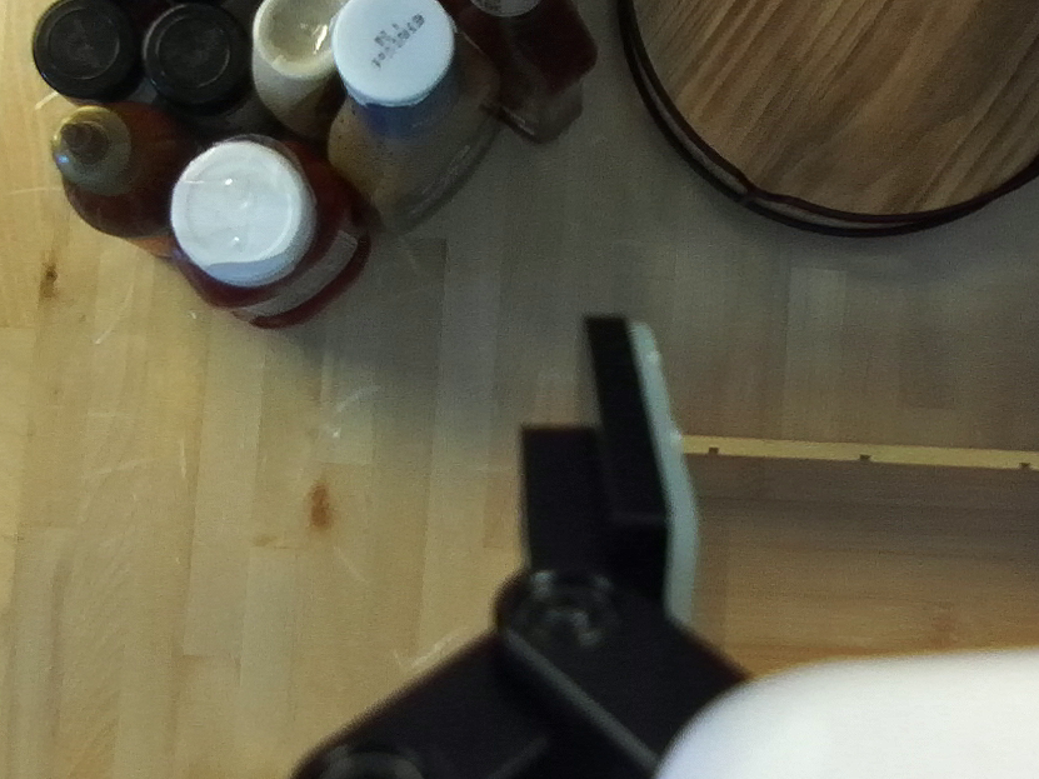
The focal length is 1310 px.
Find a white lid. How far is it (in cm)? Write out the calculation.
Location: (240, 200)
Edges: (191, 162), (295, 265)
Size in the image = √((295 − 191)² + (265 − 162)²) = 146 px
True size ≈ 5.5 cm
Depth = focal length × true size ÷ size in the image = 1310 × 5.5 ÷ 146 = 49.3 cm
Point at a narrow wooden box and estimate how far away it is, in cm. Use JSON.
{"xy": [882, 548], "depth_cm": 62.7}
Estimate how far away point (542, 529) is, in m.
0.136
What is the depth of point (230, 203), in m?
0.494
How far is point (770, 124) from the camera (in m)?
0.621
